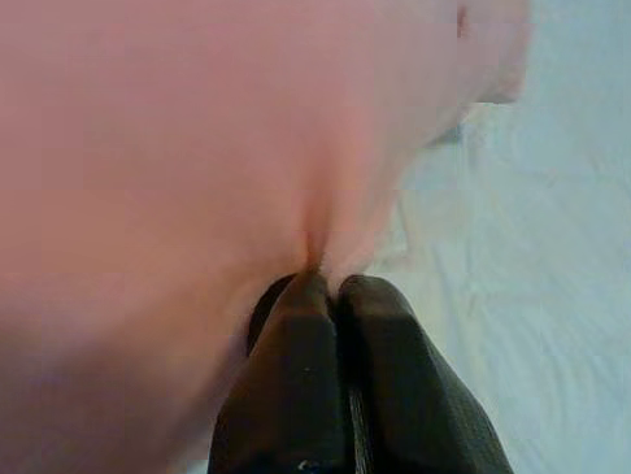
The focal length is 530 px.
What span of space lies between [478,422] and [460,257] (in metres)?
0.251

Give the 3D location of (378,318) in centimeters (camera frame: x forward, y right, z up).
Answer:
(7.5, 0.9, -1.2)

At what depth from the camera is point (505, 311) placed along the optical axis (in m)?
0.304

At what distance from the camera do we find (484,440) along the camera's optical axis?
6.3 centimetres

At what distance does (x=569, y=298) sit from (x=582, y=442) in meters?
0.089

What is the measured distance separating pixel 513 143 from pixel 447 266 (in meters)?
0.134

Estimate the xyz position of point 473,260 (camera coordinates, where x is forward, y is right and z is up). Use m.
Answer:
(0.311, 0.092, -0.014)

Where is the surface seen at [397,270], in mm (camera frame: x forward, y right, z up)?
(278, 43, -18)

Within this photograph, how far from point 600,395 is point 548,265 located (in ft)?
0.269

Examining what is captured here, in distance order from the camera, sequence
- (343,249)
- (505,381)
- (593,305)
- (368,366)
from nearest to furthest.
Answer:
(368,366)
(343,249)
(505,381)
(593,305)

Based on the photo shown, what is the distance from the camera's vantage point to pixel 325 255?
98 millimetres

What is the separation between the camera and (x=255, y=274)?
100mm

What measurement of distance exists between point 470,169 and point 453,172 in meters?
0.018

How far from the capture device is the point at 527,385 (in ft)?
0.937

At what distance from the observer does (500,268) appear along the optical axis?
0.319 metres

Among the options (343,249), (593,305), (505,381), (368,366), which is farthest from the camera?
(593,305)

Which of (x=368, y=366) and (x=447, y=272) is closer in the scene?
(x=368, y=366)

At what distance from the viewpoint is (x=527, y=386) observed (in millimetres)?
285

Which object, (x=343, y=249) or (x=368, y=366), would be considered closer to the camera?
(x=368, y=366)

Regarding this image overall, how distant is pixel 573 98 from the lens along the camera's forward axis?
17.71 inches

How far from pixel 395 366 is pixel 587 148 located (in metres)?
0.433

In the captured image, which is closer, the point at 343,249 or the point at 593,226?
the point at 343,249

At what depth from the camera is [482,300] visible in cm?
30.0
